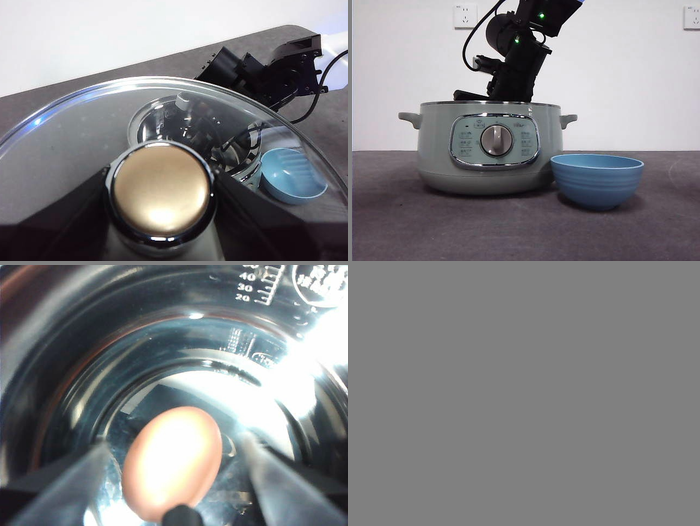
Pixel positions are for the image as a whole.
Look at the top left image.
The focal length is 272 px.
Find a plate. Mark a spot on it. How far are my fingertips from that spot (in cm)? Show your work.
Where the fingertips would meet: at (160, 172), depth ≈ 13.3 cm
Plate: at (292, 175), depth ≈ 53.6 cm
Forward = object depth − fingertip depth = 53.6 − 13.3 = 40.3 cm
Right of the fingertips ≈ 25.8 cm
Down from the fingertips ≈ 8.7 cm
Total distance = √(forward² + right² + down²) = √(40.3² + 25.8² + 8.7²) = 48.6 cm
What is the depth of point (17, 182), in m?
0.194
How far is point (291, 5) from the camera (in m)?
1.088
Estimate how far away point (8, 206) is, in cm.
18.7
